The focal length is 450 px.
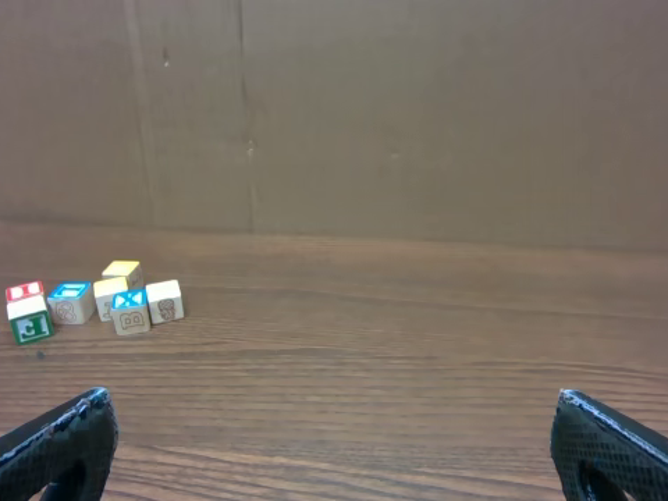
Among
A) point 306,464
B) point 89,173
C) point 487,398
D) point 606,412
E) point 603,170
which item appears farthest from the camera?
point 89,173

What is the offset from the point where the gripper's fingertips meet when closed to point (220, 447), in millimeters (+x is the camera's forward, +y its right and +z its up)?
(218, -78, -102)

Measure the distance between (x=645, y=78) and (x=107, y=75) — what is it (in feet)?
2.16

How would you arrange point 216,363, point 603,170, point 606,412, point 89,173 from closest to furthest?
point 606,412
point 216,363
point 603,170
point 89,173

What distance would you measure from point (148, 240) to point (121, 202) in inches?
3.27

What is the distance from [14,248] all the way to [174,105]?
11.19 inches

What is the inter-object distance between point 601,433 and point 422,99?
52.6 cm

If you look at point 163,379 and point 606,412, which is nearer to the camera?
point 606,412

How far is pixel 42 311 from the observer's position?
1.335ft

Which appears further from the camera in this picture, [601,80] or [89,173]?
[89,173]

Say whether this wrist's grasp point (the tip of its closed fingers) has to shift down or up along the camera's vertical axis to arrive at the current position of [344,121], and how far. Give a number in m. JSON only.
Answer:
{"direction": "up", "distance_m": 0.198}

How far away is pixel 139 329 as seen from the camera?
0.43 meters

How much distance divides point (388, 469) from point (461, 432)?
6.4 centimetres

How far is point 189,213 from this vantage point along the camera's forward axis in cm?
64.9

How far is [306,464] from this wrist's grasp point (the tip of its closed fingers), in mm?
233

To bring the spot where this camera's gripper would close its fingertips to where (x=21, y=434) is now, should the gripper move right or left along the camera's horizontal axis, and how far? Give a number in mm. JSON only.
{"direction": "left", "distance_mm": 49}

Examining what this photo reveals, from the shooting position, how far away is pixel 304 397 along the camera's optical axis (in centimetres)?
35.6

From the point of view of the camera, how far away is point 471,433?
326 millimetres

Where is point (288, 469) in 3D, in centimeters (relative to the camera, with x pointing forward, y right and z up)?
(29.7, -3.0, -14.5)

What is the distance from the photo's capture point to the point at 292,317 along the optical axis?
45.4 centimetres

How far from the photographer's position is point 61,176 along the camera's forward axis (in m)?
0.65

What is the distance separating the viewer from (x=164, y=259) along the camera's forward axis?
56.9 centimetres

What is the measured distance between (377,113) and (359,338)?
0.960ft

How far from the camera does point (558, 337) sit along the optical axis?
0.43 metres

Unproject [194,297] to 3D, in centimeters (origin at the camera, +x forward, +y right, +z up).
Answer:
(48.7, -15.1, -5.0)

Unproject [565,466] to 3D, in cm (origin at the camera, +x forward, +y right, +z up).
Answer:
(9.0, 4.6, -4.3)

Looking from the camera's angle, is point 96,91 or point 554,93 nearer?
point 554,93
